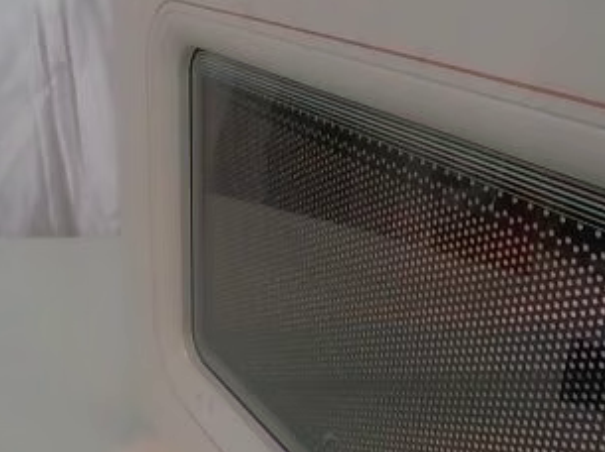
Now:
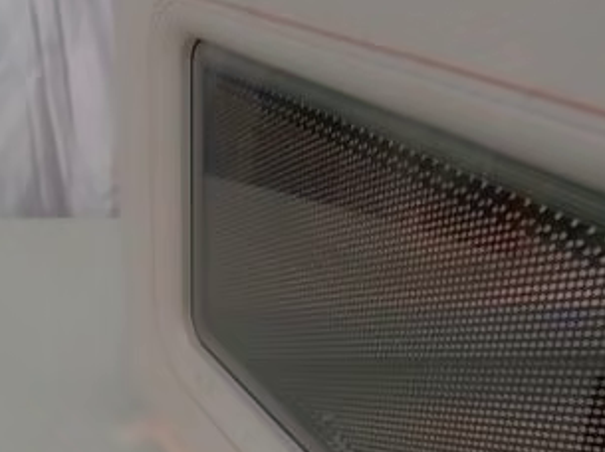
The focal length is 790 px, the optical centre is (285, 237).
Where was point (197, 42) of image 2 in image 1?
[196, 52]
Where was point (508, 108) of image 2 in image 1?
[513, 116]
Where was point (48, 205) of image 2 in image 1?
[56, 224]
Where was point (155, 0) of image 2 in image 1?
[155, 14]
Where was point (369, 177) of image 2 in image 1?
[371, 191]
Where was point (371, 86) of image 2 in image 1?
[371, 96]
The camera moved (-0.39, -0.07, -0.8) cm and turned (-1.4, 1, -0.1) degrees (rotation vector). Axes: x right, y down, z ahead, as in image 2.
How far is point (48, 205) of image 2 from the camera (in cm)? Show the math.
Match in image 1: (56, 224)
Lens distortion: small
Without the rotation = (56, 224) rotated by (1.4, -1, 0.1) degrees = (41, 204)
Disparity in x = 41 - 48 = -7 px, too small to triangulate
Depth by eye ≈ 69.3 cm
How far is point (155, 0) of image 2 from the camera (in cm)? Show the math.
Match in image 1: (155, 14)
Lens distortion: small
Without the rotation = (155, 14) rotated by (1.4, -1, 0.1) degrees = (140, -8)
Disparity in x = 140 - 155 = -15 px
Pixels from centre = 140 - 285 = -145 px
Depth = (focal length · move right - pixels from centre · move ahead) / disparity = (790 · (-0.39) - (-145) · (-0.8)) / (-15) = (-308.1 - 116) / (-15) = -424.1 / (-15) = 28.3 cm
